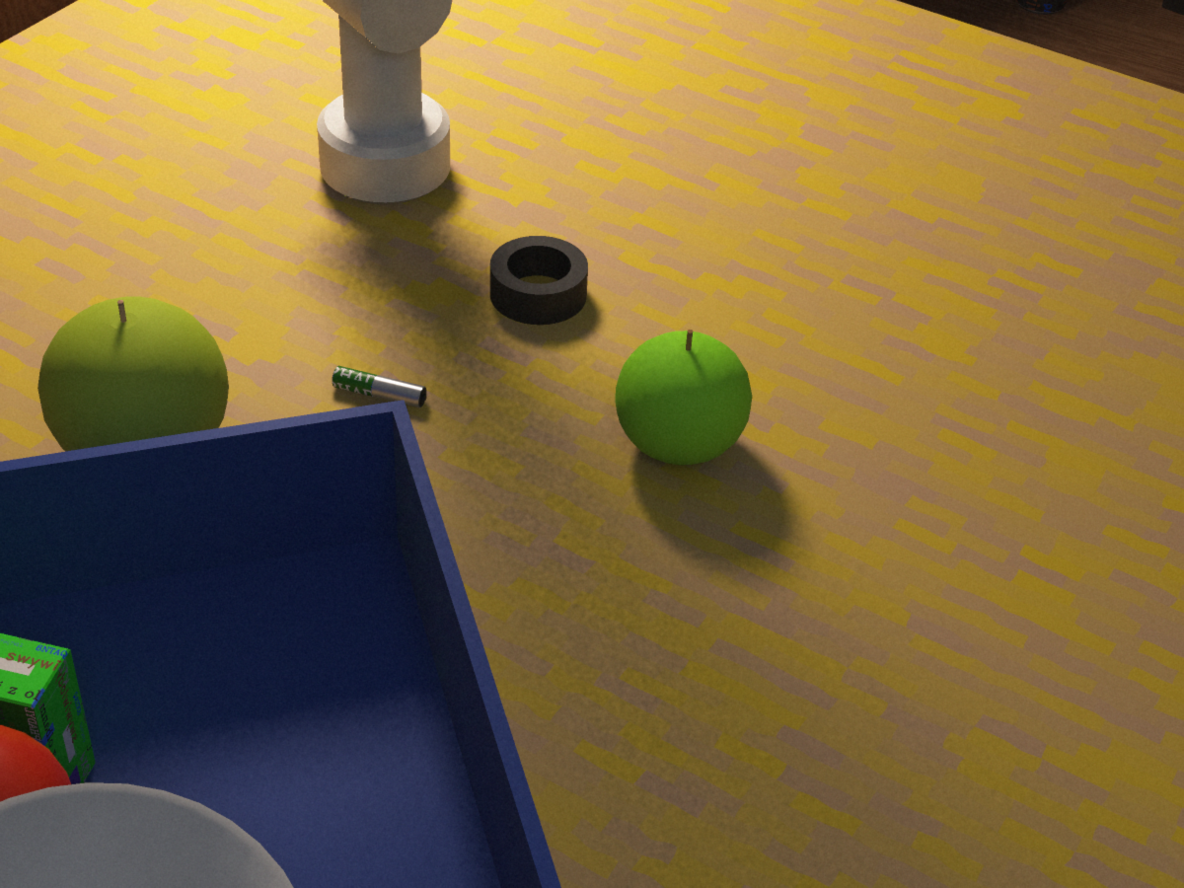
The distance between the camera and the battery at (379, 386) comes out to 859 millimetres.
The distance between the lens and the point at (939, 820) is 699 millimetres.
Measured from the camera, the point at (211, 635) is 749 millimetres away.
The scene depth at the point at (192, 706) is 721 millimetres.
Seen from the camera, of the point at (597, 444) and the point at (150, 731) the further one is the point at (597, 444).
